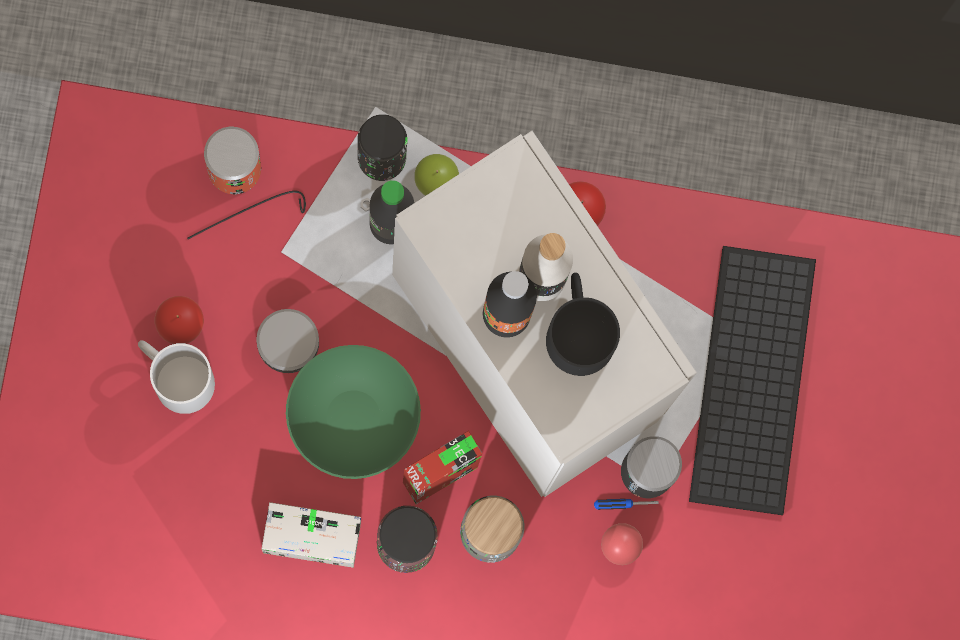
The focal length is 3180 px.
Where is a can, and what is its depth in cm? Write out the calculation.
Position in the image: (651, 467)
Opposite edges: (632, 448), (670, 486)
Span in pixels = √((670 - 632)² + (486 - 448)²) = 54 px
Physical span ≈ 7.2 cm
Distance = focal length · physical span / span in pixels = 3180 · 7.2 / 54 = 424.0 cm
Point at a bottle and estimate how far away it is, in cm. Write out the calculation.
Position in the image: (509, 304)
Opposite edges: (486, 297), (532, 310)
Span in pixels = √((532 - 486)² + (310 - 297)²) = 48 px
Physical span ≈ 5.7 cm
Distance = focal length · physical span / span in pixels = 3180 · 5.7 / 48 = 377.6 cm
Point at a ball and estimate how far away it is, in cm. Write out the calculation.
Position in the image: (622, 544)
Opposite edges: (601, 544), (642, 544)
Span in pixels = 642 - 601 = 41 px
Physical span ≈ 5.5 cm
Distance = focal length · physical span / span in pixels = 3180 · 5.5 / 41 = 426.6 cm
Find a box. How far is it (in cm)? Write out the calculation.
Position in the image: (311, 534)
Opposite edges: (265, 527), (357, 542)
Span in pixels = √((357 - 265)² + (542 - 527)²) = 93 px
Physical span ≈ 12.6 cm
Distance = focal length · physical span / span in pixels = 3180 · 12.6 / 93 = 430.8 cm
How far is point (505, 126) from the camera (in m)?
5.248
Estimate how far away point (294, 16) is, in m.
5.263
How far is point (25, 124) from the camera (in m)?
5.220
